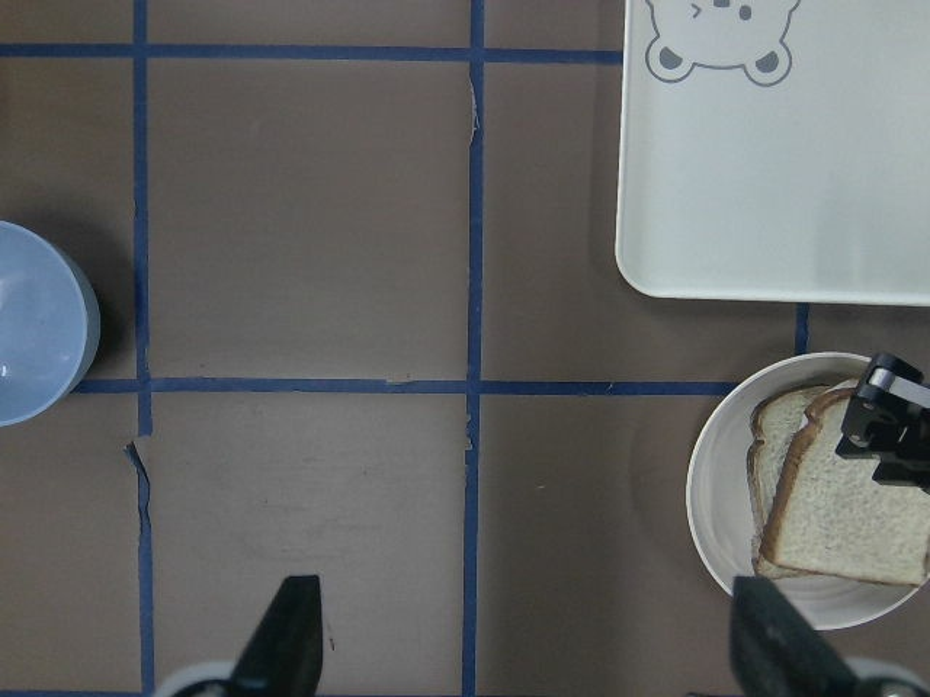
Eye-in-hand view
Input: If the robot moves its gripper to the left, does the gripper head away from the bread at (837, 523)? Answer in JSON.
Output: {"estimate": true}
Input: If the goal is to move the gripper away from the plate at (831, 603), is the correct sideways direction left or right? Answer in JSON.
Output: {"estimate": "left"}
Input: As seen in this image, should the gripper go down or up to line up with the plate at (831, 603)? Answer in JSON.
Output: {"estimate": "down"}
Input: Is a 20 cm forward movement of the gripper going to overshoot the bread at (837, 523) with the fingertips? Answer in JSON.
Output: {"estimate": false}
